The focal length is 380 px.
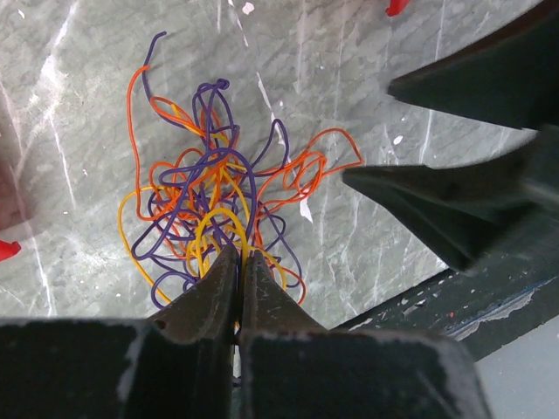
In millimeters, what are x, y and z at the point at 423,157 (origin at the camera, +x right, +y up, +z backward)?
(112, 41, -301)

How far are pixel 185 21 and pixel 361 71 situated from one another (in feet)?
0.396

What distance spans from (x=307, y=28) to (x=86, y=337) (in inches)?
9.82

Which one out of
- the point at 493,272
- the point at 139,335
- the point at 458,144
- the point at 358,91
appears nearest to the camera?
the point at 139,335

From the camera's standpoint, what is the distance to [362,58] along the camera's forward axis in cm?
26.1

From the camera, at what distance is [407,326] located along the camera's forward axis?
13.76 inches

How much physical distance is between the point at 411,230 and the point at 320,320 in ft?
0.498

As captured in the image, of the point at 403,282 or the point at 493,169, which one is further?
the point at 403,282

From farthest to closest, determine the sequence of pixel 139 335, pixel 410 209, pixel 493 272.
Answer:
pixel 493 272 > pixel 410 209 > pixel 139 335

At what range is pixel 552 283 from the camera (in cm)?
38.9

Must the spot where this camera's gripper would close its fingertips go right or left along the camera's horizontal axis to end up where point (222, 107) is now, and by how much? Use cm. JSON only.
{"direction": "left", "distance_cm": 2.4}

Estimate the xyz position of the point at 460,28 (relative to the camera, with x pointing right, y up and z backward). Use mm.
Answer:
(130, 130, -276)

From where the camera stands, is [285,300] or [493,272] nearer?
[285,300]

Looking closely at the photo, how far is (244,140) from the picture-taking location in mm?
253

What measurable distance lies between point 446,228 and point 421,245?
0.159 meters

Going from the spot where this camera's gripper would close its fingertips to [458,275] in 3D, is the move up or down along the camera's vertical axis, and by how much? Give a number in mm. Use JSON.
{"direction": "down", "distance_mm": 42}

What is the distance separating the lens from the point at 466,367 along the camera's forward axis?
0.033m

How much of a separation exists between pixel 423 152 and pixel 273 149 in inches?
4.79

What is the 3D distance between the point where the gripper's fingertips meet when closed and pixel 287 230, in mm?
137

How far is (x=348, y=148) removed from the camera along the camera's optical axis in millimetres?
278

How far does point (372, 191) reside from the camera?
19.7 cm

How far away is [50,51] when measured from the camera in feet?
0.670

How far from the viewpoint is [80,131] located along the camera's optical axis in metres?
0.221

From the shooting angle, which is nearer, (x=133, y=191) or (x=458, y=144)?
(x=133, y=191)

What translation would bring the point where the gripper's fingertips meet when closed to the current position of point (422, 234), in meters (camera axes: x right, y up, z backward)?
(0.086, 0.006, -0.046)

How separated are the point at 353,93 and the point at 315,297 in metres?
0.161

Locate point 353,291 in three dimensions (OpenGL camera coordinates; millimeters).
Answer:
(62, -69, -322)
